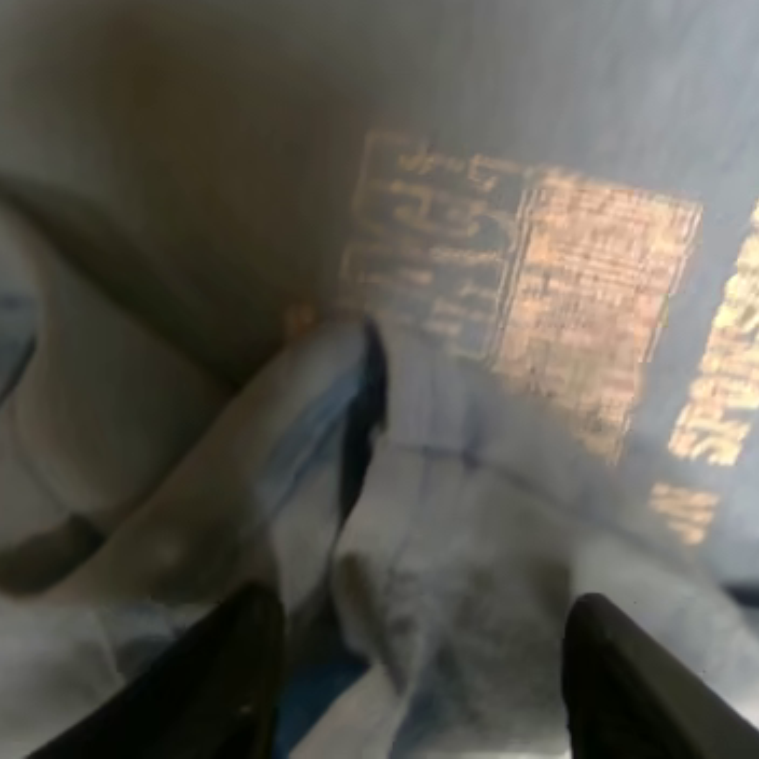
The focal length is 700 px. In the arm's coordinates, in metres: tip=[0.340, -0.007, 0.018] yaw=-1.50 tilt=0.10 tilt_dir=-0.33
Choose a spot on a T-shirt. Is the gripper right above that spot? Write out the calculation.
T-shirt: pixel (471, 520)
Spot straight below the gripper: (421, 594)
Gap right in the image ≈ 0.008 m
Gap up in the image ≈ 0.008 m
Image right, in the arm's axes = (cos(yaw), sin(yaw)) = (cos(-1.50), sin(-1.50)) = (0.071, -0.997)
Image up, in the arm's axes = (-sin(yaw), cos(yaw)) = (0.997, 0.071)
Move = gap right × image right + gap up × image up = 0.008 × (0.071, -0.997) + 0.008 × (0.997, 0.071) = (0.009, -0.007) m
New position = tip + move = (0.340, -0.007) + (0.009, -0.007) = (0.349, -0.014) m
Length of the move = √(0.009² + (-0.007)²) = 0.011 m
Lined up (within 0.02 m)? 0.011 < 0.02, so yes
